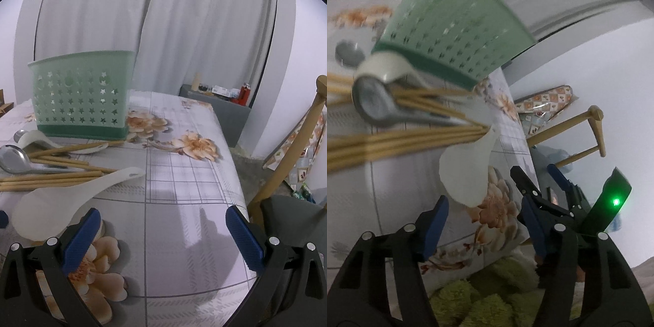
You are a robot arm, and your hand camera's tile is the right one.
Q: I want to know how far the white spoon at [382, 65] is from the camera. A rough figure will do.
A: 105 mm
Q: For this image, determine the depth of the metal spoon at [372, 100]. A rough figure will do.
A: 111 mm
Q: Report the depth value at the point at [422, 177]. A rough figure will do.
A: 139 mm
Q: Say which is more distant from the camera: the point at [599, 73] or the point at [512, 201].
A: the point at [599, 73]
